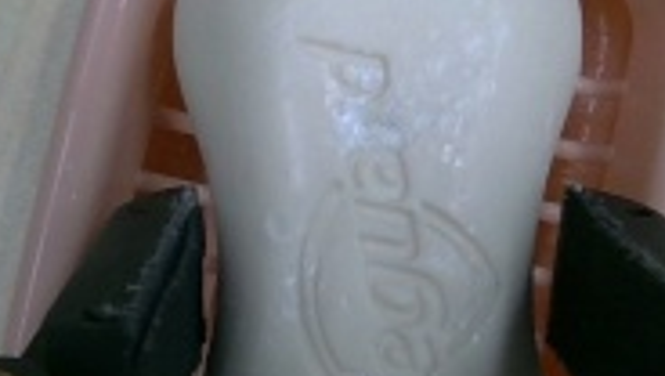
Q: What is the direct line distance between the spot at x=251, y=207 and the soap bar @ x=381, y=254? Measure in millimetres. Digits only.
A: 14
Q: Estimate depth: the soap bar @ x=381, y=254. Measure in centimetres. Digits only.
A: 7.7
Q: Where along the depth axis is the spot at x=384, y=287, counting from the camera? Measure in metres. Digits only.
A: 0.077
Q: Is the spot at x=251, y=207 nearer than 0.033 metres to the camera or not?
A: No.
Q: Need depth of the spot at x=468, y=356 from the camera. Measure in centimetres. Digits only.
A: 7.7
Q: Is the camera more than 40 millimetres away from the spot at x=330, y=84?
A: Yes.
